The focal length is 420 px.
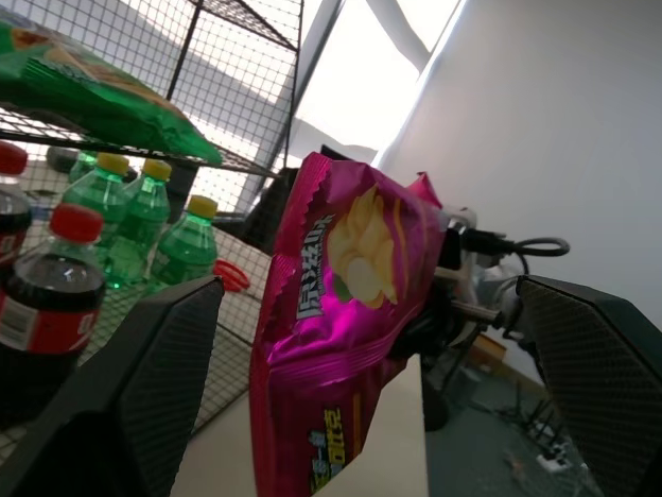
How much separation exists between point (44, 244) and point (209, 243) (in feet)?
0.571

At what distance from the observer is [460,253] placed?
0.297 meters

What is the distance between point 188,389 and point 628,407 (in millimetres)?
75

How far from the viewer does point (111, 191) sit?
16.41 inches

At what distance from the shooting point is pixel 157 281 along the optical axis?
41.4 cm

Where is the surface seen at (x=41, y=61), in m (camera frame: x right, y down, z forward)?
(-0.131, -0.085, 0.187)

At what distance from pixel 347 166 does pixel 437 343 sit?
195 millimetres

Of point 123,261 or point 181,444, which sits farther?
point 123,261

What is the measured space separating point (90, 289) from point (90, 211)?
0.170 feet

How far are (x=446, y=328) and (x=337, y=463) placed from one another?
0.574ft

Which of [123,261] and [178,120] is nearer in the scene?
[178,120]

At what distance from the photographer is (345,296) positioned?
0.151m

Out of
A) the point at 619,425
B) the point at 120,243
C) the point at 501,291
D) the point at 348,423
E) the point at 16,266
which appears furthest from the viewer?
the point at 120,243

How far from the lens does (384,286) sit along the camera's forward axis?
17.3 centimetres

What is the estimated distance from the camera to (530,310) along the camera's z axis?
0.324 ft

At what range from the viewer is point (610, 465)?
0.229 feet

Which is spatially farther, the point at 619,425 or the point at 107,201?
the point at 107,201

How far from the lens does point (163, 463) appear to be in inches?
2.65

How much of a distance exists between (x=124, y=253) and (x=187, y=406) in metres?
0.435

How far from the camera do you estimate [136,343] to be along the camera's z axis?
0.214ft

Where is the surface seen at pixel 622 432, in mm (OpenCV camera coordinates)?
(47, 30, 66)

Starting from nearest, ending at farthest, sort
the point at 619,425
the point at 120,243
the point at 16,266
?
1. the point at 619,425
2. the point at 16,266
3. the point at 120,243

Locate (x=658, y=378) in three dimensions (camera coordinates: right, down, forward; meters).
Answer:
(0.048, 0.019, 0.060)
